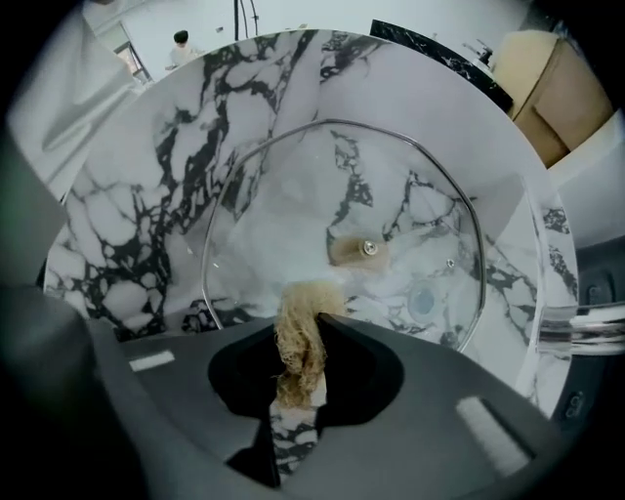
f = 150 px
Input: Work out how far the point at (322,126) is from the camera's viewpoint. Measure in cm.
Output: about 23 cm
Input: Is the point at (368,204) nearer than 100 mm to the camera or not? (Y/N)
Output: N
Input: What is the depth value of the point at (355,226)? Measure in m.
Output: about 0.19 m
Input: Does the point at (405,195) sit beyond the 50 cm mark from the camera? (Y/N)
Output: N
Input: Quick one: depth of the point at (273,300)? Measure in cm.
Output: about 16 cm
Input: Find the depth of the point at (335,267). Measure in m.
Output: about 0.17 m
